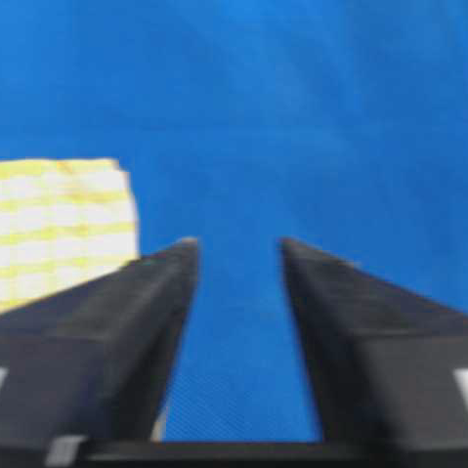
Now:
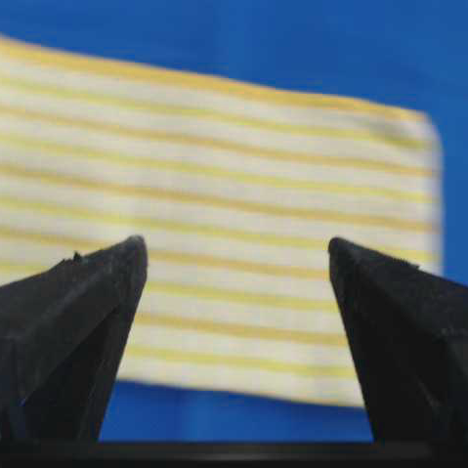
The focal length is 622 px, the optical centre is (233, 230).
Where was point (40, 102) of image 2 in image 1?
out of view
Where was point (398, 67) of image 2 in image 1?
[80, 112]
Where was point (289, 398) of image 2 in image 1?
out of view
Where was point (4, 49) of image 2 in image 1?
out of view
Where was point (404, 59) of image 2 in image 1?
[86, 101]
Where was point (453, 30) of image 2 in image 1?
[143, 56]
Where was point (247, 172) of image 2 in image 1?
out of view
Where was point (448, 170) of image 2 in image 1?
[155, 216]
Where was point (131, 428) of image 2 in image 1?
out of view
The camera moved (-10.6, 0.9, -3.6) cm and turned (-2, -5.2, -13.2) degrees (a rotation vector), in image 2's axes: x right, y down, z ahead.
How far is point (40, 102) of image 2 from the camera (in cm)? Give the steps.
Same point in image 1: out of view, so can't triangulate
Depth by eye ≈ 26.8 cm
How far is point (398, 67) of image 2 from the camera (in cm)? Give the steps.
Same point in image 1: (80, 112)
Lens distortion: small
With the camera's turn undone = (80, 112) rotated by (2, 5.2, 13.2) degrees = (170, 66)
Disparity in x = 170 - 398 = -228 px
Pixels from centre = 170 - 233 = -63 px
Depth = (focal length * move right - pixels from centre * move ahead) / disparity = (622 * (-10.6) - (-63) * (-3.6)) / (-228) = (-6593.2 - 226.8) / (-228) = -6820 / (-228) = 29.9 cm
